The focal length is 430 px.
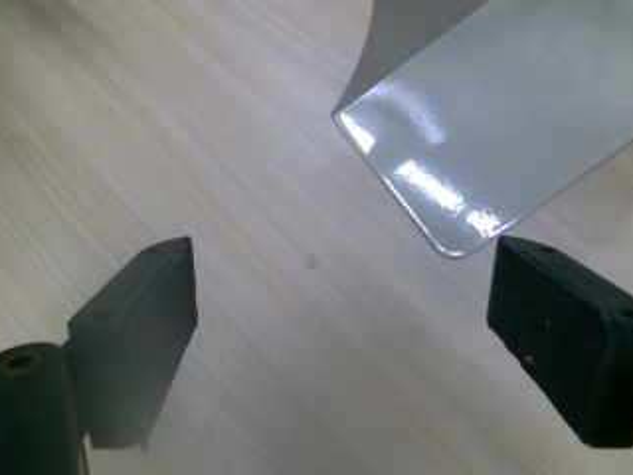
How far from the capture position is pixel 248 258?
19.1 cm

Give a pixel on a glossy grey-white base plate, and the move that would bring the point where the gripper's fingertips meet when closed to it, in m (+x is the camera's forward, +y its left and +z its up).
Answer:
[521,127], offset (0.067, -0.079, 0.052)

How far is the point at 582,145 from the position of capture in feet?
0.572

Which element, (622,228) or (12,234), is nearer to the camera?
(622,228)

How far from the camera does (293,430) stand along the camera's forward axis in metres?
0.176

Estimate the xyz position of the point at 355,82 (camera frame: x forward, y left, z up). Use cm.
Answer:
(19.6, -1.7, 7.1)

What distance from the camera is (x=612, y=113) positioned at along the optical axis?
174 mm

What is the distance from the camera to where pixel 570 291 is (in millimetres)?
75

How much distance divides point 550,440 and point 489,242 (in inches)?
3.00

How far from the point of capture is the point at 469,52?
189mm

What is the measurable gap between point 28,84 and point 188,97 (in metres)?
0.097

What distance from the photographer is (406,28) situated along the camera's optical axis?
7.72 inches

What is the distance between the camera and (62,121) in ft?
0.723

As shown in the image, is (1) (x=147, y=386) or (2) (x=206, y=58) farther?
(2) (x=206, y=58)

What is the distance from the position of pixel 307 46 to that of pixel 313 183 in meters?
0.067

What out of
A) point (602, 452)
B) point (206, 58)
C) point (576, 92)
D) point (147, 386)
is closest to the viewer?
point (147, 386)

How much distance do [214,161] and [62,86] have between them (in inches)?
3.97

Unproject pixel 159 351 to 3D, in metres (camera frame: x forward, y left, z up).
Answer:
(0.078, 0.029, -0.021)
